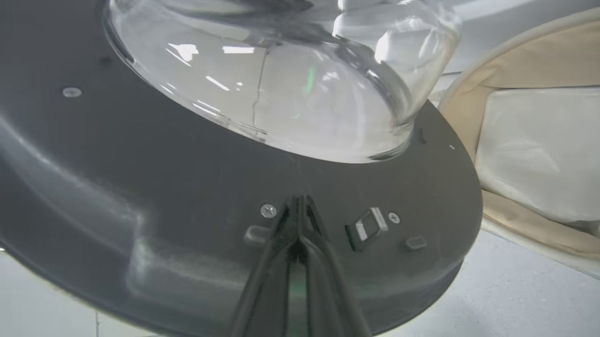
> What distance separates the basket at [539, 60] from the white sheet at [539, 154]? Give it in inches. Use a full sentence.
The basket at [539, 60] and the white sheet at [539, 154] are 6 inches apart.
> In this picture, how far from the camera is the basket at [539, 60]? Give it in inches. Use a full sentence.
The distance from the camera to the basket at [539, 60] is 11 inches.
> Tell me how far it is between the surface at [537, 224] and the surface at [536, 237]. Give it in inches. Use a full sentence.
The surface at [537, 224] and the surface at [536, 237] sit about 1 inch from each other.
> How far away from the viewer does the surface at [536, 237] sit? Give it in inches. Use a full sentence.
The surface at [536, 237] has a depth from the camera of 12 inches.
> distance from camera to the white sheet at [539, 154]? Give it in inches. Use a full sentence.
In camera coordinates, the white sheet at [539, 154] has a depth of 14 inches.
